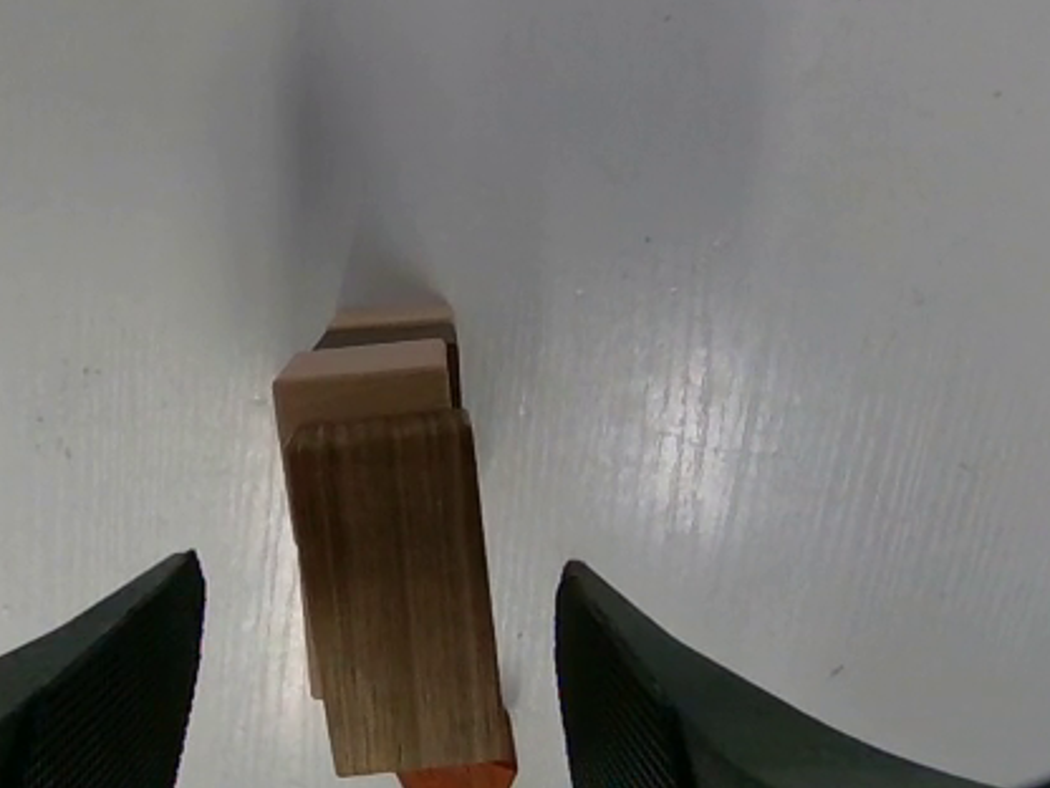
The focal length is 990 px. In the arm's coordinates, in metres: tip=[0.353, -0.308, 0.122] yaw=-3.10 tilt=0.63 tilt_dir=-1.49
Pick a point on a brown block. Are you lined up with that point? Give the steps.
Brown block: at (384, 486)
Going straight down, the gripper lands at: (378, 556)
Error right in the image ≈ 0.001 m
Error up in the image ≈ 0.012 m
Image right, in the arm's axes = (cos(yaw), sin(yaw)) = (cos(-3.10), sin(-3.10)) = (-0.999, -0.042)
Image up, in the arm's axes = (-sin(yaw), cos(yaw)) = (0.042, -0.999)
Move = error right · image right + error up · image up = 0.001 · (-0.999, -0.042) + 0.012 · (0.042, -0.999) = (0.000, -0.012) m
Goal = tip + move = (0.353, -0.308) + (0.000, -0.012) = (0.353, -0.320) m
Length of the move = √(0.000² + (-0.012)²) = 0.012 m
Lined up (within 0.02 m)? 0.012 < 0.02, so yes
